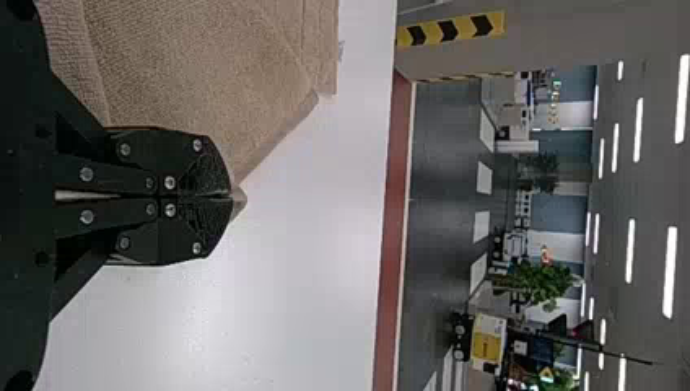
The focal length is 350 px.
Q1. how far away is the surface at (598, 269) from the camera in this shot
[feet] Roughly is fine. Tell me briefly.
A1. That's 33ft.

Q2. Who's farther from the camera here, the surface at (472, 101) or the surface at (406, 93)? Tell me briefly.
A2. The surface at (472, 101), it's more distant.

Q3. Which is farther away in this picture, the surface at (264, 241) or the surface at (563, 222)? Tell me briefly.
A3. Probably the surface at (563, 222).

Q4. Distance between the surface at (264, 241) and the surface at (472, 101) please
[feet] Roughly is fine. Tell me briefly.
A4. Somewhere around 19ft.

Q5. Find the distance between the surface at (563, 222) and the surface at (598, 269). [feet] Roughly is fine. Tell me briefly.
A5. It comes to 12ft.

Q6. From the camera, how far is the surface at (497, 248) (feet)? Roughly is fine. Tell me briefly.
A6. Looks like 29ft.

Q7. How far is the surface at (627, 329) from where the picture was taken (feet)? Roughly is fine. Tell me briefly.
A7. Its depth is about 22ft.

Q8. Measure the straight-line distance from the surface at (627, 329) to the surface at (406, 93). [feet] Roughly is fine. Tell me briefly.
A8. 23ft or so.

